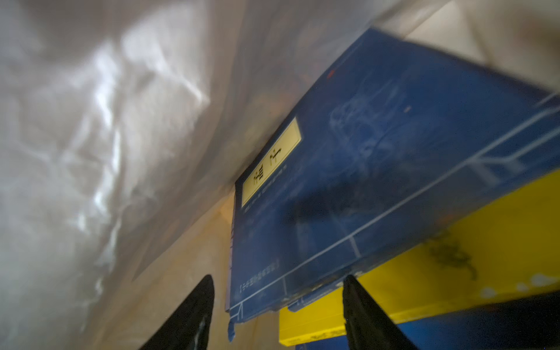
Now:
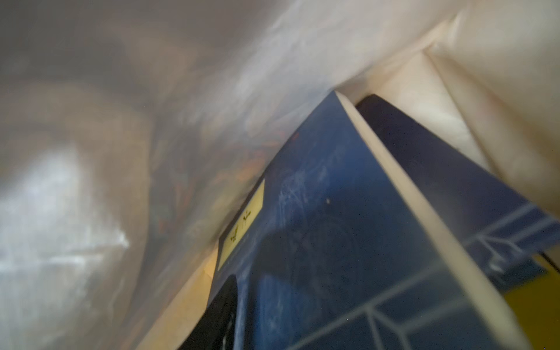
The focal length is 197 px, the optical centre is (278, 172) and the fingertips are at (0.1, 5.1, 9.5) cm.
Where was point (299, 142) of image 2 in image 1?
[342, 77]
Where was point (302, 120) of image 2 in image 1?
[336, 58]
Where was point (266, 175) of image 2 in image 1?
[296, 114]
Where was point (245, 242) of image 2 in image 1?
[283, 172]
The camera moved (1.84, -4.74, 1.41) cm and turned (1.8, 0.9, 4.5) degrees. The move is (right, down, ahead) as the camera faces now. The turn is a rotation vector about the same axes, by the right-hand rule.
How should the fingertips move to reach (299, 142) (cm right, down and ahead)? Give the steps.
Same point in image 1: (342, 77)
Lens distortion: small
Without the rotation = (342, 77) rotated by (-1.8, -0.9, -4.5) degrees = (330, 80)
Disparity in y = 80 - 142 = -62 px
Pixels from centre = 80 - 172 = -92 px
Depth = (focal length · move down - pixels from centre · move ahead) / disparity = (197 · (-4.74) - (-92) · 1.41) / (-62) = (-933.78 - (-129.72)) / (-62) = -804.06 / (-62) = 13.0 cm
Right of the camera = (x - centre x) · depth / focal length = (299 - 278) · 13.0 / 197 = 1.4 cm
Down from the camera = (y - centre y) · depth / focal length = (142 - 172) · 13.0 / 197 = -2.0 cm
From the fingertips = (right, down, depth) - fingertips = (1.4, -2.0, 13.0) - (0.1, 5.1, 9.5) = (1.3, -7.1, 3.5) cm
Between the fingers? no
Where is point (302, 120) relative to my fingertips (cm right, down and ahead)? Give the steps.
Same point in image 1: (336, 58)
Lens distortion: small
Without the rotation = (336, 58) rotated by (-1.8, -0.9, -4.5) degrees = (323, 63)
Disparity in y = 63 - 120 = -57 px
Pixels from centre = 63 - 172 = -109 px
Depth = (focal length · move down - pixels from centre · move ahead) / disparity = (197 · (-4.74) - (-109) · 1.41) / (-57) = (-933.78 - (-153.69)) / (-57) = -780.09 / (-57) = 13.7 cm
Right of the camera ≈ 1.7 cm
Down from the camera ≈ -3.4 cm
From the fingertips = (right, down, depth) - fingertips = (1.7, -3.4, 13.7) - (0.1, 5.1, 9.5) = (1.6, -8.5, 4.2) cm
Between the fingers? no
